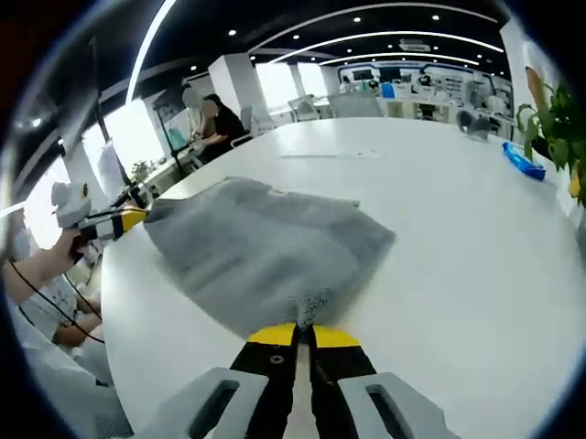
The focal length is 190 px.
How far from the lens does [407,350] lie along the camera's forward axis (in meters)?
0.101

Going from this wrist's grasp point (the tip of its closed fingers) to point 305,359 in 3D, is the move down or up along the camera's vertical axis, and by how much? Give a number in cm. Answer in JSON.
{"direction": "down", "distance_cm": 3.5}

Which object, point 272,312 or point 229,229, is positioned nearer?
point 272,312

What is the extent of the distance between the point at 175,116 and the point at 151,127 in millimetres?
2469

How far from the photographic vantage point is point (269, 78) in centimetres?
384.9

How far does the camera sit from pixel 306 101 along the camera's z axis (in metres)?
2.419

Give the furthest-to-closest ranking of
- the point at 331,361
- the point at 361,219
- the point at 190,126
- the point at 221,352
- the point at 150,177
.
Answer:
the point at 190,126
the point at 150,177
the point at 361,219
the point at 221,352
the point at 331,361

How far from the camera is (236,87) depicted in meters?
3.086

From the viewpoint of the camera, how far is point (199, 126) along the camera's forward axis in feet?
6.770

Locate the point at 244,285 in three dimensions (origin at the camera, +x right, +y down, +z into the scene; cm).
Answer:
(-4.9, 4.6, 16.0)

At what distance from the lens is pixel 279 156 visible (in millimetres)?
495

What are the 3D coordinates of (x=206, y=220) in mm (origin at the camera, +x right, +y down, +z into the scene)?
(-125, -16, 238)

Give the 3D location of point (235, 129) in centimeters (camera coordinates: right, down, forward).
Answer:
(-70.6, -114.3, 183.7)

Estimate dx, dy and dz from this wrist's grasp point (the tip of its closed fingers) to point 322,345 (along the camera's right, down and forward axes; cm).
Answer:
(-0.1, -0.3, -4.8)

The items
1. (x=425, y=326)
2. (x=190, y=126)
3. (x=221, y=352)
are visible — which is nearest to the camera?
(x=425, y=326)

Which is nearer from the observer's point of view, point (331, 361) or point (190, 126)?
point (331, 361)

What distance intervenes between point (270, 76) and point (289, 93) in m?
0.755

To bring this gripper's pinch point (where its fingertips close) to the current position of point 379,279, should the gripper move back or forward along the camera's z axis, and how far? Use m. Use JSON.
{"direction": "forward", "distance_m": 0.026}

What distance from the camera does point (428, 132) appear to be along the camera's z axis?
45.5 cm

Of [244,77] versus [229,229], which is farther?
[244,77]

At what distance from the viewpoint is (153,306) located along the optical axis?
18.5 cm

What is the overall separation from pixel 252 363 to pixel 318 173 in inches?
13.08

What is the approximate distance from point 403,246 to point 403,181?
0.142 m

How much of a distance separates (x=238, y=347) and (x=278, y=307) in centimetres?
5.3

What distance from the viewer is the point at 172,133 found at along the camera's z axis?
1.488 m

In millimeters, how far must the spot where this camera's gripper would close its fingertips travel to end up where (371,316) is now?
44

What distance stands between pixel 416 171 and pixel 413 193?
0.261 ft
